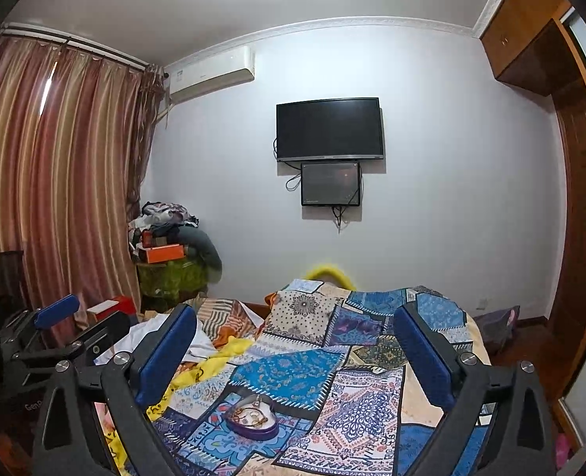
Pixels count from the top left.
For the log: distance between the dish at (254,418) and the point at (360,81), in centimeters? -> 192.0 cm
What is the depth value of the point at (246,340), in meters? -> 0.786 m
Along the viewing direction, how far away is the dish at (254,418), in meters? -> 0.357 m
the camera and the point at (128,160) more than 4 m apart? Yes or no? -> No
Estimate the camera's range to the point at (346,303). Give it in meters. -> 0.919 m
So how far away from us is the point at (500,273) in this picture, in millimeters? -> 1331 mm
